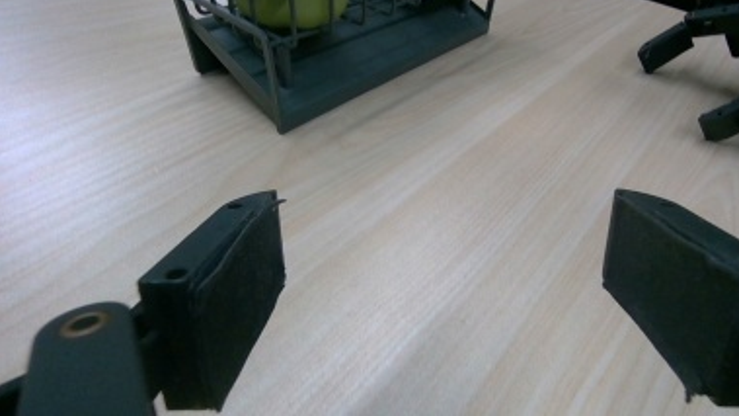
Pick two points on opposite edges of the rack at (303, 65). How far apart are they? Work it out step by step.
Real span ≈ 21.9 cm
Edges: (186, 40), (470, 40)
Apparent span = 470 − 186 = 284 px
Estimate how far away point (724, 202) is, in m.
0.24
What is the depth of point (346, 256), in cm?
19.0
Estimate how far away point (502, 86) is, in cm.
31.8
